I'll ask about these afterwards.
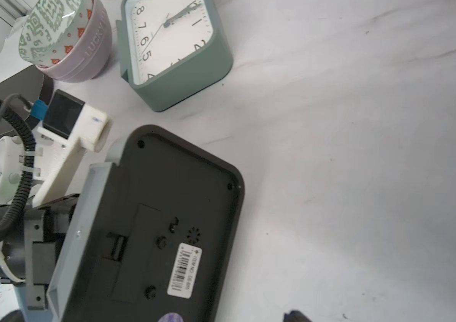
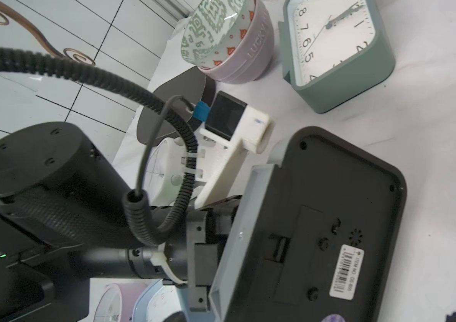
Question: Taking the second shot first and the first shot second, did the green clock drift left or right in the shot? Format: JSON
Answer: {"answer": "left"}

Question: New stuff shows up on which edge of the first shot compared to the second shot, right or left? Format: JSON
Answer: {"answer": "right"}

